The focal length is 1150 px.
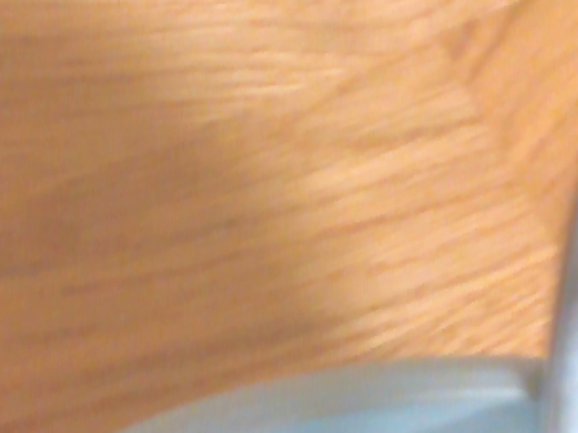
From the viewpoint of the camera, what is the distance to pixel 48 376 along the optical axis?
0.185m

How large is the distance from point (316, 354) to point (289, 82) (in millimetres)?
52

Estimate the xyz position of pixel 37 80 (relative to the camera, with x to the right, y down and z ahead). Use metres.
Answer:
(-0.044, -0.024, 0.201)

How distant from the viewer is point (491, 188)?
8.81 inches

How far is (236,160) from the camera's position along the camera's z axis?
0.683ft

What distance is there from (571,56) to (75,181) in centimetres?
10.7

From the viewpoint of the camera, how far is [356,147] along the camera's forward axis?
0.217 metres

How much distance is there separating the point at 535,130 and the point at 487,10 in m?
0.027

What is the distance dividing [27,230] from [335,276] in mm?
55

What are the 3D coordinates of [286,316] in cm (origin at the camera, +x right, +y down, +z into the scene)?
(0.0, 1.8, 20.2)

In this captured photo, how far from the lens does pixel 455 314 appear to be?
0.698ft

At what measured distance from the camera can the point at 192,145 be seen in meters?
0.206

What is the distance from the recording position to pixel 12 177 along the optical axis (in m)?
0.194

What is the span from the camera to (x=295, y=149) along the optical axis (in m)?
0.213

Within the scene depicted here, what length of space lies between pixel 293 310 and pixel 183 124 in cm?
3.9

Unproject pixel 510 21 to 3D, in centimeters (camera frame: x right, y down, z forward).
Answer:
(4.5, -4.0, 23.8)

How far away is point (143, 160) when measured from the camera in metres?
0.202

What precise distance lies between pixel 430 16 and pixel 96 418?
0.105 meters
